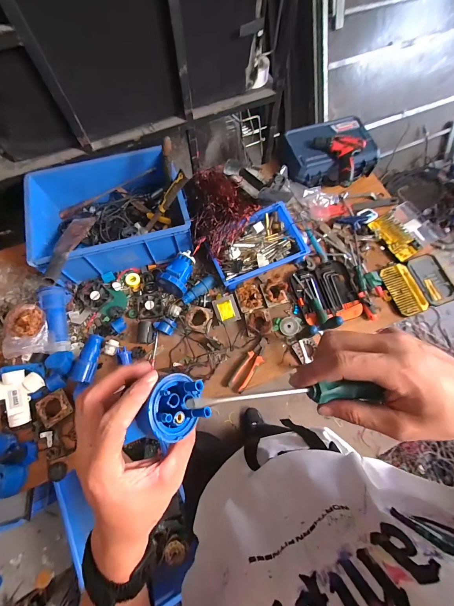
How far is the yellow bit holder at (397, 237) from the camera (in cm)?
99.4
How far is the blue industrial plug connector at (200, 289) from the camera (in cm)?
89.5
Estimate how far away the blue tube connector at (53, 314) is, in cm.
81.1
